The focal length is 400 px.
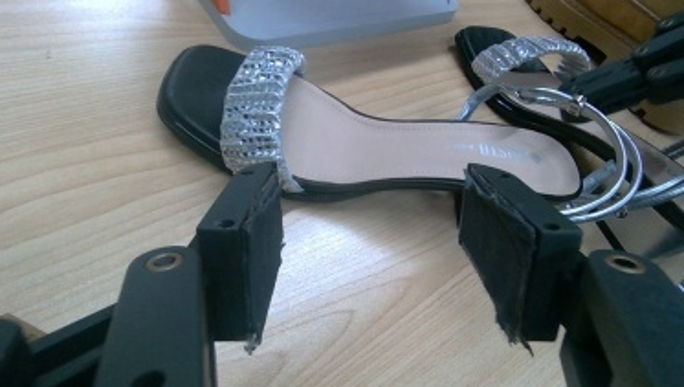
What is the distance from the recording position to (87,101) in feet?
0.716

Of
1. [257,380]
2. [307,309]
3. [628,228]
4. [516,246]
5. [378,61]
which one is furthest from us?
[378,61]

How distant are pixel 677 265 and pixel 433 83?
22.6 centimetres

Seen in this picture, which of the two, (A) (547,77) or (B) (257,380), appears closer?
(B) (257,380)

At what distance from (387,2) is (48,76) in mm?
266

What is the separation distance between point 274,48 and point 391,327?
0.165 meters

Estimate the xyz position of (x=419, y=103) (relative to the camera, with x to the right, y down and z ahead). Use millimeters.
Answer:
(59, -68, 303)

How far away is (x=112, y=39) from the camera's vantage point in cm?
24.9

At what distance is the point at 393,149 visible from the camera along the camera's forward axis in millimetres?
238

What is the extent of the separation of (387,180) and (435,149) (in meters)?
0.037

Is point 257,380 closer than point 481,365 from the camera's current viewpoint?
Yes

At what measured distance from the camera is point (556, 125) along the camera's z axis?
303 mm

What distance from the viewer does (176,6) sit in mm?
284

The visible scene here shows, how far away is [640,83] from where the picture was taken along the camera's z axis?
21.6 centimetres

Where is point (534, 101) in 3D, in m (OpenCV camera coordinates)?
(0.118, -0.056, 0.243)

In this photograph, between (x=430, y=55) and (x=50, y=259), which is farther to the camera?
(x=430, y=55)

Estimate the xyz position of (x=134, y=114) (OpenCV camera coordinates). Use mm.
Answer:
(-115, -44, 222)

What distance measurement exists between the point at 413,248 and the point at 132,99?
0.181 meters

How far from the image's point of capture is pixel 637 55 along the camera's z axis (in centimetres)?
22.1

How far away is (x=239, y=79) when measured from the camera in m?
0.201

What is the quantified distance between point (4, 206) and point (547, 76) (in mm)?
389

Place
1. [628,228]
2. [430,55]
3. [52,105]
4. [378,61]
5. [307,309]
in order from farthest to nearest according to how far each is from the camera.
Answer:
[430,55] > [378,61] > [628,228] > [52,105] > [307,309]

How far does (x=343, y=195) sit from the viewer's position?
0.724 ft
